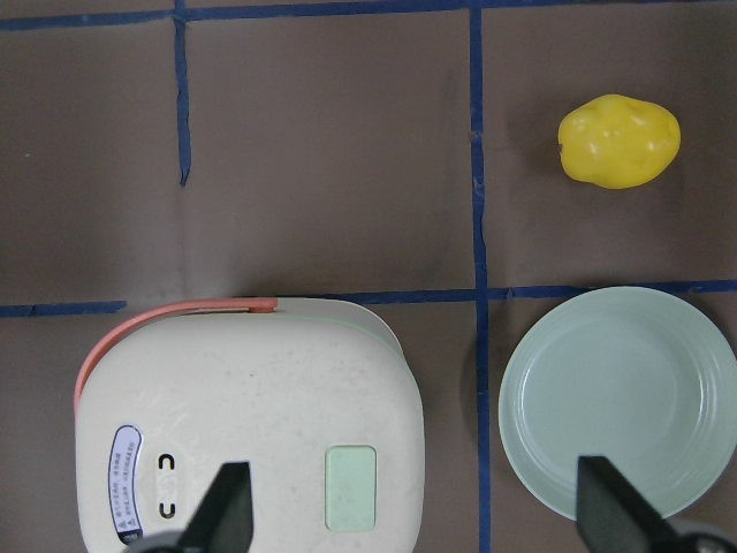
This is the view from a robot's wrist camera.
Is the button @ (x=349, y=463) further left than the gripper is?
Yes.
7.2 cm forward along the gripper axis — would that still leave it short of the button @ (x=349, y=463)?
Yes.
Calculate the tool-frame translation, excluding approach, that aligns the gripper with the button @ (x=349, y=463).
Left: 2.4 cm; down: 4.8 cm.
